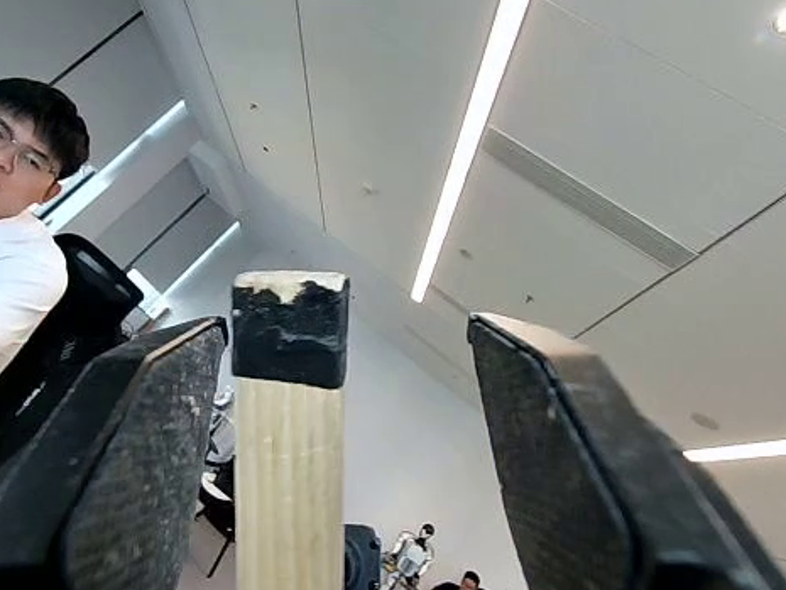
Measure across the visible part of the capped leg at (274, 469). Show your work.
Real size ≈ 2.3 cm
Edges: (235, 469), (343, 469)
Size in the image = 343 - 235 = 108 px
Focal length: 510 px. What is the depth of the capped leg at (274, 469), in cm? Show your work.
Distance = focal length · real size / size in the image = 510 · 2.3 / 108 = 10.9 cm
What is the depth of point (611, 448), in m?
0.058
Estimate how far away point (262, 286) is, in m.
0.108
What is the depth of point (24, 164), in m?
0.914
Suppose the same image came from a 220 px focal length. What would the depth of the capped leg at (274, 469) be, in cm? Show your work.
Distance = focal length · real size / size in the image = 220 · 2.3 / 108 = 4.7 cm
